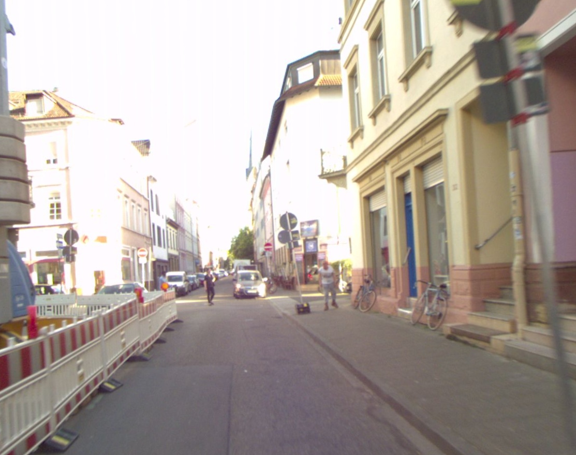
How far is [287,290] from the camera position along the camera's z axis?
105 ft

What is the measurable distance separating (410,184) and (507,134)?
850 cm

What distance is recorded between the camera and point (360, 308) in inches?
551

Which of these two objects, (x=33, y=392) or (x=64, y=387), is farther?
(x=64, y=387)

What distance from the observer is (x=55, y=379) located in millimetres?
4302

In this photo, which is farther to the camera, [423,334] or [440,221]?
[440,221]

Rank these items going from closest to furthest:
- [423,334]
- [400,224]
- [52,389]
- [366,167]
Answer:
[52,389] < [423,334] < [400,224] < [366,167]

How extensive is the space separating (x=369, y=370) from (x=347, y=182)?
1031cm

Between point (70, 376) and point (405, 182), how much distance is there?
9.13 m

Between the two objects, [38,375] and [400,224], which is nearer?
[38,375]

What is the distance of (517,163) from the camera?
268 inches

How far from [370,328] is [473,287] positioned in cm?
342

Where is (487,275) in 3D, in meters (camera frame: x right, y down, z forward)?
(3.26, 0.85, 8.27)

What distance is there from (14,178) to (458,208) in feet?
23.4

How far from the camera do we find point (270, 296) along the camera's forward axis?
28.3 m

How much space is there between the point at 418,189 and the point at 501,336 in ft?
14.0

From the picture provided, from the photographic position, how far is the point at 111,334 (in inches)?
263

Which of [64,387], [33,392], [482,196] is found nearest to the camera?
[33,392]

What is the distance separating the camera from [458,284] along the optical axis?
28.3 ft

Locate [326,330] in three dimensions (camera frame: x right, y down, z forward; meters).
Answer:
(0.88, 2.58, 11.70)

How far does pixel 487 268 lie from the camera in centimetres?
831

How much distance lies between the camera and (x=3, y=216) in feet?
19.4

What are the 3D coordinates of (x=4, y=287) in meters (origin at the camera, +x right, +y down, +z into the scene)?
(-4.14, 0.86, 6.35)
